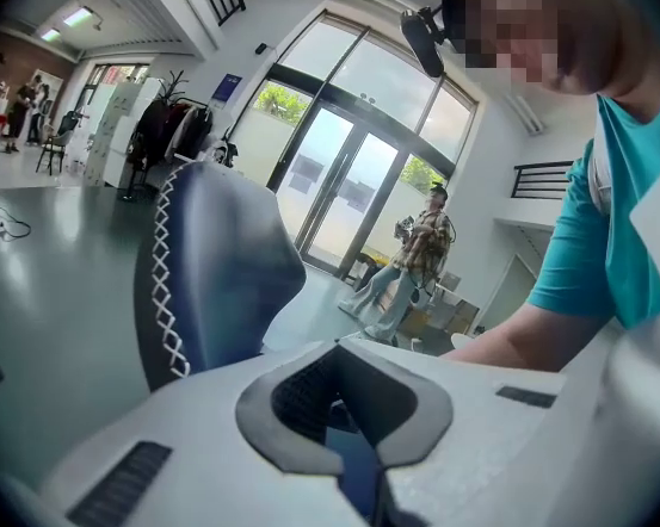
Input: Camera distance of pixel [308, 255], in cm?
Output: 290.2 cm
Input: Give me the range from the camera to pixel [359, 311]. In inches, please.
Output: 87.4 in
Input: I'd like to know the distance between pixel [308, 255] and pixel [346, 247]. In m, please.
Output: 0.643 m
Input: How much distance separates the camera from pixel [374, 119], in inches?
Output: 91.1 in
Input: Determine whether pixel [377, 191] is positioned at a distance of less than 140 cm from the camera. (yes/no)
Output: no
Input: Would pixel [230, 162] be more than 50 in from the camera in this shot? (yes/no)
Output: yes
